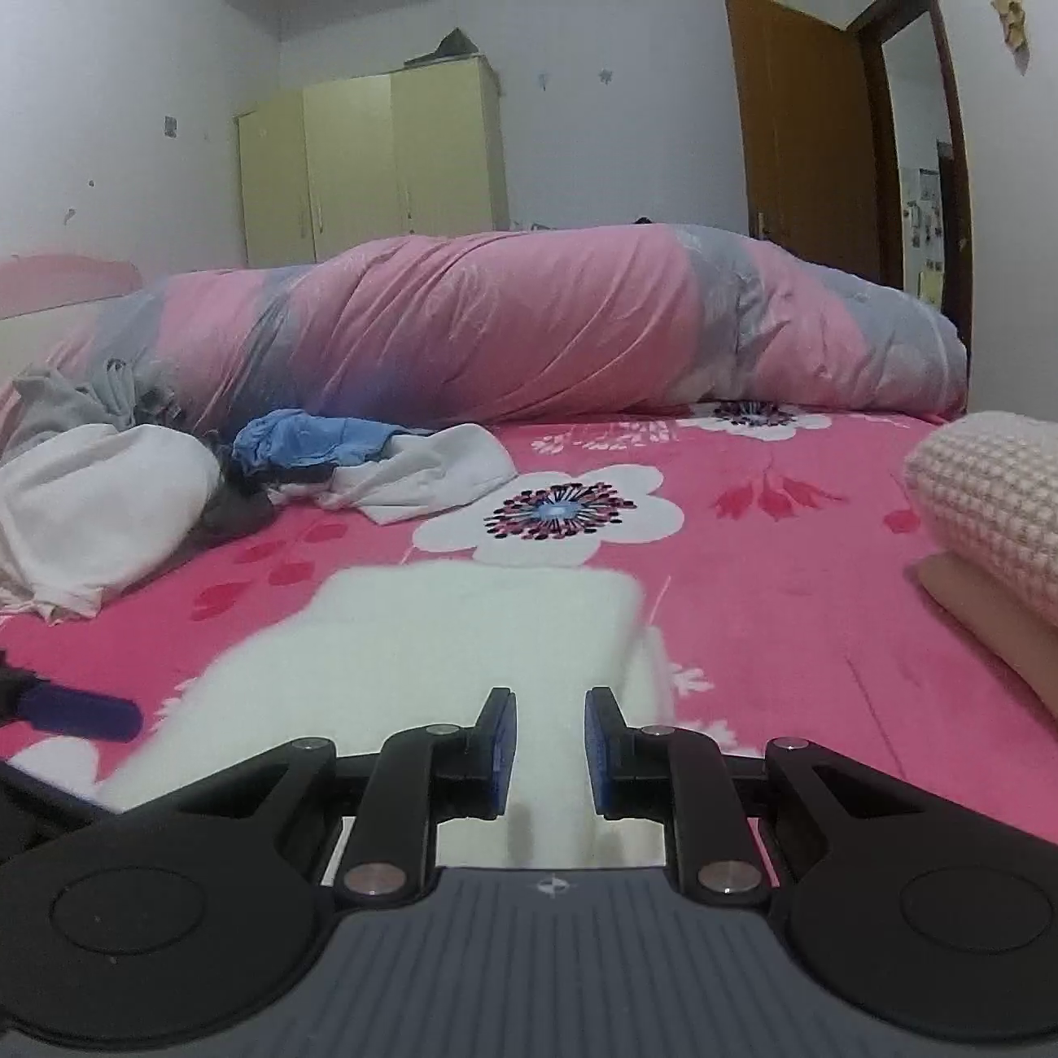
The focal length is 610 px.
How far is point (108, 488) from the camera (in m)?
0.513
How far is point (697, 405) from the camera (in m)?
0.868
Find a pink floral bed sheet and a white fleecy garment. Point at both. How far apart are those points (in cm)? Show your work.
Pink floral bed sheet: at (768, 534), depth ≈ 49.1 cm
White fleecy garment: at (420, 475), depth ≈ 63.0 cm
Offset in the image plane ≈ 32.8 cm
Depth offset = 63.0 - 49.1 = 13.9 cm
Total distance = sqrt(offset in the image plane^2 + depth offset^2) = sqrt(32.8^2 + 13.9^2) = 35.6 cm
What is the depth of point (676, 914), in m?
0.053
